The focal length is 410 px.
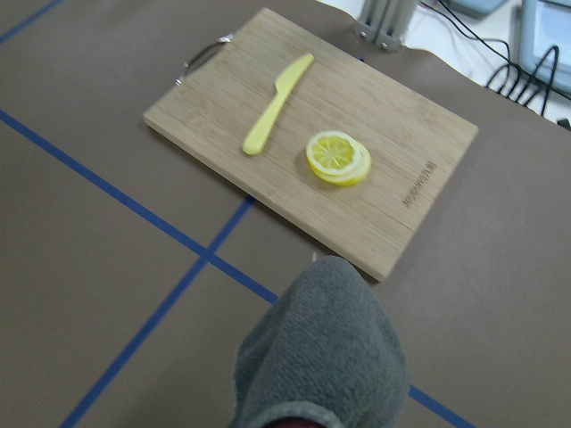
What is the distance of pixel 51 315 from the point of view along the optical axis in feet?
1.29

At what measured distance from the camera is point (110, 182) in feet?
1.50

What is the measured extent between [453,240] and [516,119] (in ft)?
0.68

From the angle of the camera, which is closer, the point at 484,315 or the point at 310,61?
the point at 484,315

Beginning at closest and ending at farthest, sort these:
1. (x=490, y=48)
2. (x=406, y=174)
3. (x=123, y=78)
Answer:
1. (x=406, y=174)
2. (x=123, y=78)
3. (x=490, y=48)

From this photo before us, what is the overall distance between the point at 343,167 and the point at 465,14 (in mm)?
530

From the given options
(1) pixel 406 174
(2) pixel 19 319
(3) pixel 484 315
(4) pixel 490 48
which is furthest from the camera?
(4) pixel 490 48

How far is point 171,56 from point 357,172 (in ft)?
0.96

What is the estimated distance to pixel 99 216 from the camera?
1.442ft

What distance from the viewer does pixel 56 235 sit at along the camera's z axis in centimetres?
42.7

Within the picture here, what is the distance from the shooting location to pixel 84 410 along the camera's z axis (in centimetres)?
36.2

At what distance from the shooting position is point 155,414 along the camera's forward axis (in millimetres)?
365

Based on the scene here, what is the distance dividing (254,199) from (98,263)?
0.17 m

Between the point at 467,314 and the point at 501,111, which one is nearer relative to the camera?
the point at 467,314

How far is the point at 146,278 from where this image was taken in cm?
41.5

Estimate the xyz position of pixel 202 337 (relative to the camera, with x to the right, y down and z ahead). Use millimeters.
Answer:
(-80, 120, 395)

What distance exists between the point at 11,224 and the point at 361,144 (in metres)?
0.39

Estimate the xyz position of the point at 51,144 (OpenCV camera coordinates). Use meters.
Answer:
(-0.270, -0.079, 0.473)

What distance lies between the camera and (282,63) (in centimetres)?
53.0

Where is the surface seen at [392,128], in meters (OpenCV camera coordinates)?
(0.127, -0.101, 0.498)

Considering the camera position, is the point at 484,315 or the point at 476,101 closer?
the point at 484,315

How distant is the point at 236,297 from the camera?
0.41m

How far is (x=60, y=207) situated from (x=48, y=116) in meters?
0.12
